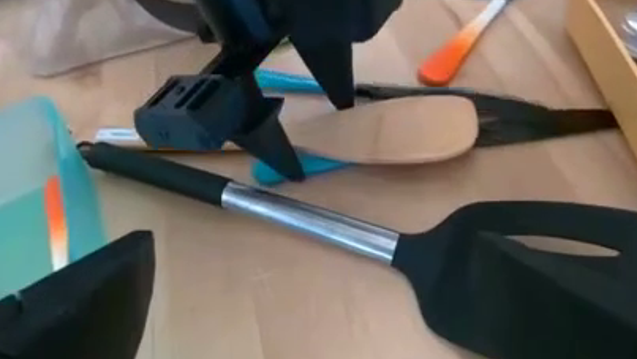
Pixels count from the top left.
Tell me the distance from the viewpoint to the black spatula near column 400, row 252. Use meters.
I'd say 0.279 m.
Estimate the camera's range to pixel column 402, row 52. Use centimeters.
Depth: 38.4 cm.
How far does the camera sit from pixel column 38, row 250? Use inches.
I'd estimate 12.6 in.
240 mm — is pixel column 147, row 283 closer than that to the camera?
Yes
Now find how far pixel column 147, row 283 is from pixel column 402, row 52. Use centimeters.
Roughly 32.1 cm in a straight line.
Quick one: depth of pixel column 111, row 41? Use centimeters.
Close to 42.0 cm.
